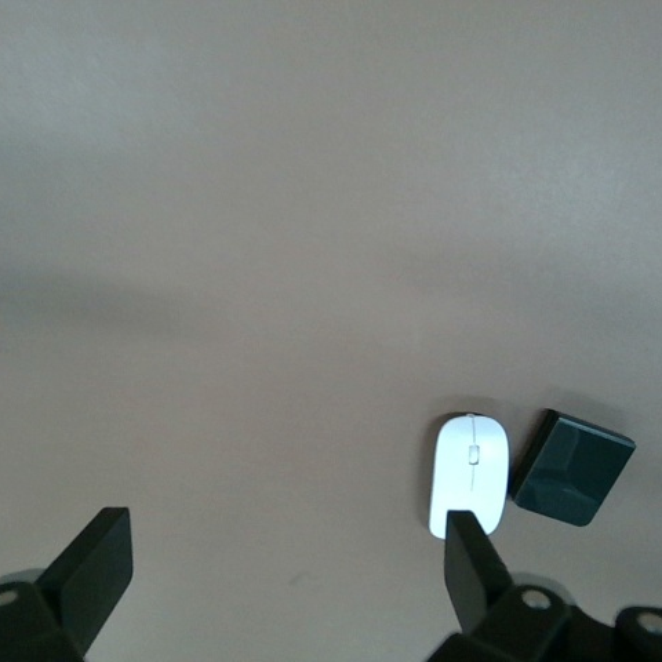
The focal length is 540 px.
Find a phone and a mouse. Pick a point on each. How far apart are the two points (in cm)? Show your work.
Phone: pixel (573, 468), depth: about 42.3 cm
Mouse: pixel (470, 473), depth: about 40.9 cm
Gap across the image: about 8.5 cm
Depth gap = 42.3 - 40.9 = 1.4 cm
Straight-line distance = sqrt(gap across the image^2 + depth gap^2) = sqrt(8.5^2 + 1.4^2) = 8.6 cm
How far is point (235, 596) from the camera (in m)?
0.466
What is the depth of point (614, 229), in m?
0.383
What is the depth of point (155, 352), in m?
0.401
